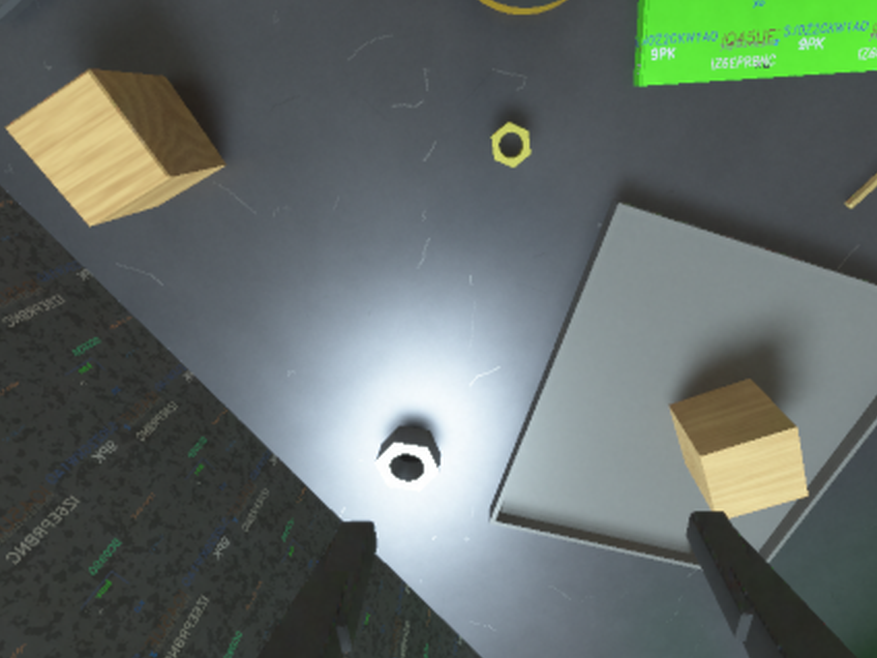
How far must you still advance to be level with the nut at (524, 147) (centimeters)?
About 13.1cm, forward only.
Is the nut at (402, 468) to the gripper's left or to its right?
Left, I think.
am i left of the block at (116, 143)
no
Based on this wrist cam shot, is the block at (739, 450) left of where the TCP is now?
no
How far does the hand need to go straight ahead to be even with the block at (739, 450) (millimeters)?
Close to 92mm.
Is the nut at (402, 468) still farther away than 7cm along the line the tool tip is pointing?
yes
